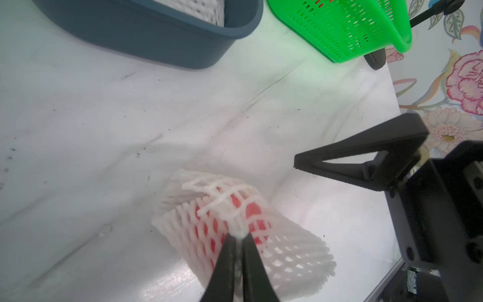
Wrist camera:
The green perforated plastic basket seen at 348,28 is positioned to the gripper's right.
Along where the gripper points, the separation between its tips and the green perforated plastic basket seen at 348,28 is 22.4 cm.
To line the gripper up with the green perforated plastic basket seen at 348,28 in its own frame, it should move 15.5 cm right and 12.0 cm up.
